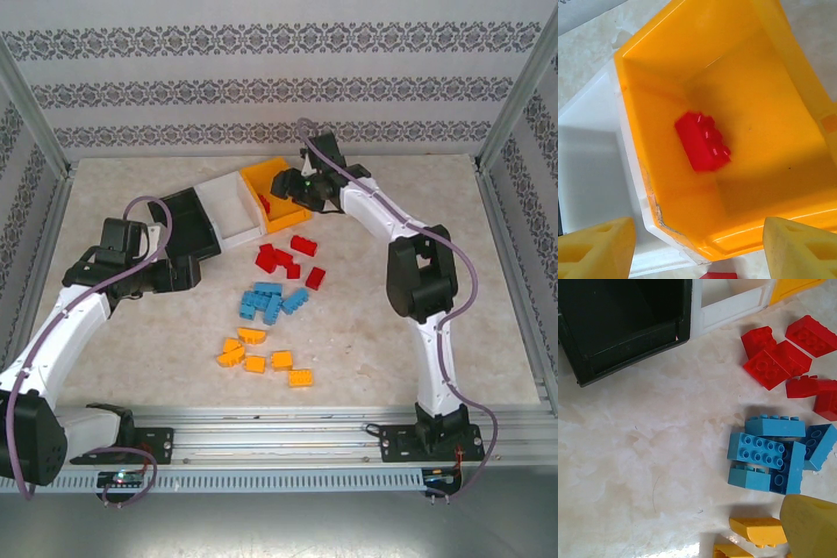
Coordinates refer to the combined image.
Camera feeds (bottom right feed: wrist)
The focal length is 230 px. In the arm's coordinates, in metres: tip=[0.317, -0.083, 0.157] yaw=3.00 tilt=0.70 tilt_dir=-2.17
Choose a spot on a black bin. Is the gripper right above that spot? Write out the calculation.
Black bin: at (623, 320)
Where the gripper would land: (617, 476)
Offset right in the picture ≈ -0.001 m
Offset up in the picture ≈ 0.163 m
Picture right, in the arm's axes = (cos(yaw), sin(yaw)) = (cos(3.00), sin(3.00)) = (-0.990, 0.141)
Picture up, in the arm's axes = (-sin(yaw), cos(yaw)) = (-0.141, -0.990)
Move = offset right · picture right + offset up · picture up = -0.001 · (-0.990, 0.141) + 0.163 · (-0.141, -0.990) = (-0.022, -0.162) m
Goal = tip + move = (0.317, -0.083) + (-0.022, -0.162) = (0.295, -0.245) m
Length of the move = √((-0.022)² + (-0.162)²) = 0.163 m
Lined up (within 0.02 m)? 0.163 ≥ 0.02, so no
